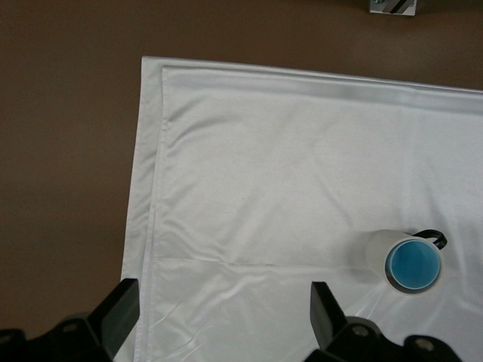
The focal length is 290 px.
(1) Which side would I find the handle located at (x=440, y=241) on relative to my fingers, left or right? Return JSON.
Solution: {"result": "right"}
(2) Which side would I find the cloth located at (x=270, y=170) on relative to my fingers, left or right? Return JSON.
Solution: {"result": "right"}
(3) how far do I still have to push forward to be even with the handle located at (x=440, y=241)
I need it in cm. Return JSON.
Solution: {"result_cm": 29.3}
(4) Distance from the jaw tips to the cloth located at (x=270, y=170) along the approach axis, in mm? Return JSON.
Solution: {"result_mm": 380}
